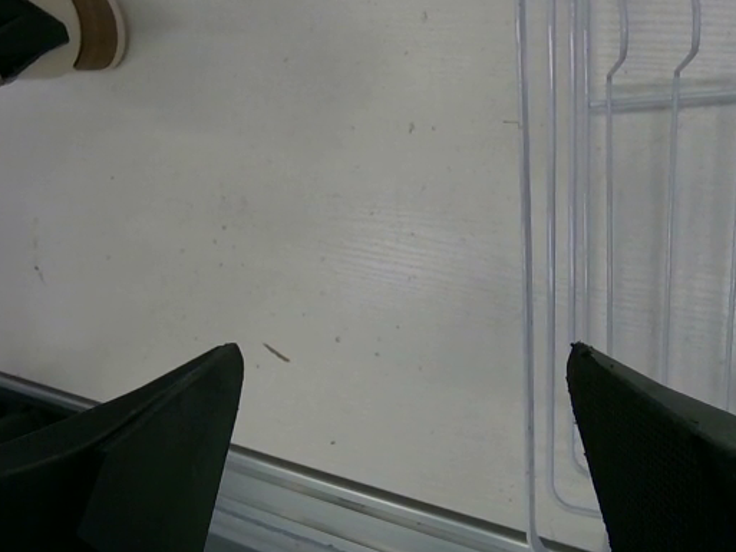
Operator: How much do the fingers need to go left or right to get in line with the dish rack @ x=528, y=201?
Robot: Right 7.4 cm
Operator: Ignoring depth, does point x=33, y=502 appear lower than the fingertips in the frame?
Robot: Yes
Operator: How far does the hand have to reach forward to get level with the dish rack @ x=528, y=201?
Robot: 16.6 cm
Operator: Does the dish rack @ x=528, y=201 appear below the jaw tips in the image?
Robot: No
